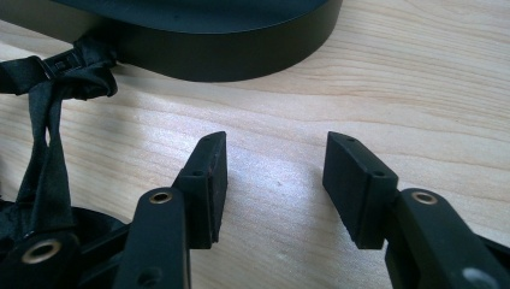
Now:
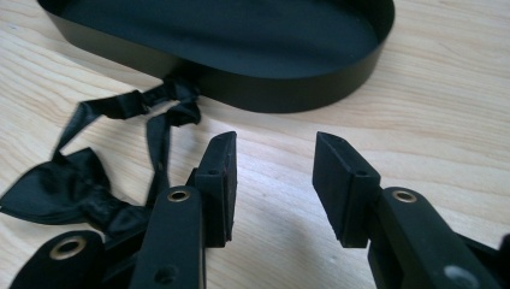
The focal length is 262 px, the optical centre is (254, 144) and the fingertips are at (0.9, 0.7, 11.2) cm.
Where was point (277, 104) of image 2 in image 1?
[220, 70]
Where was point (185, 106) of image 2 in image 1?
[94, 73]
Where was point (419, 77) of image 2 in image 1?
[383, 37]
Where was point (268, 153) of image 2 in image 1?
[207, 129]
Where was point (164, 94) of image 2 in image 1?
[77, 62]
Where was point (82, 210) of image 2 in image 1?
out of view
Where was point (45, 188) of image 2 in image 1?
out of view
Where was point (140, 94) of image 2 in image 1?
[41, 62]
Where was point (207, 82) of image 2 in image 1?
[129, 44]
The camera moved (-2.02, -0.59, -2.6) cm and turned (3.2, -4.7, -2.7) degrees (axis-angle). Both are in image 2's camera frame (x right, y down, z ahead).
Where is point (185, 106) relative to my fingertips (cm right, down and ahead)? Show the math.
In image 1: (94, 73)
Lens distortion: small
With the camera's turn undone = (94, 73) rotated by (-3.2, 4.7, 2.7) degrees = (127, 85)
Shift in x = 127 - 185 = -58 px
Pixels from centre = 127 - 254 = -127 px
Depth = (focal length * move right - pixels from centre * move ahead) / shift = (262 * (-2.02) - (-127) * (-2.6)) / (-58) = (-529.24 - 330.2) / (-58) = -859.44 / (-58) = 14.8 cm
Right of the camera = (x - centre x) * depth / focal length = (185 - 254) * 14.8 / 262 = -3.9 cm
Down from the camera = (y - centre y) * depth / focal length = (106 - 144) * 14.8 / 262 = -2.1 cm
From the fingertips = (right, down, depth) - fingertips = (-3.9, -2.1, 14.8) - (0.9, 0.7, 11.2) = (-4.8, -2.8, 3.6) cm
Would closing now pinch that exact spot? no
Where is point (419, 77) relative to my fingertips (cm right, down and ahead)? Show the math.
In image 1: (383, 37)
Lens distortion: small
With the camera's turn undone = (383, 37) rotated by (-3.2, 4.7, 2.7) degrees = (413, 56)
Shift in y = 56 - 77 = -21 px
Pixels from centre = 56 - 144 = -88 px
Depth = (focal length * move down - pixels from centre * move ahead) / shift = (262 * (-0.59) - (-88) * (-2.6)) / (-21) = (-154.58 - 228.8) / (-21) = -383.38 / (-21) = 18.3 cm
Right of the camera = (x - centre x) * depth / focal length = (419 - 254) * 18.3 / 262 = 11.5 cm
Down from the camera = (y - centre y) * depth / focal length = (77 - 144) * 18.3 / 262 = -4.7 cm
From the fingertips = (right, down, depth) - fingertips = (11.5, -4.7, 18.3) - (0.9, 0.7, 11.2) = (10.6, -5.4, 7.1) cm
Would closing now pinch that exact spot? no
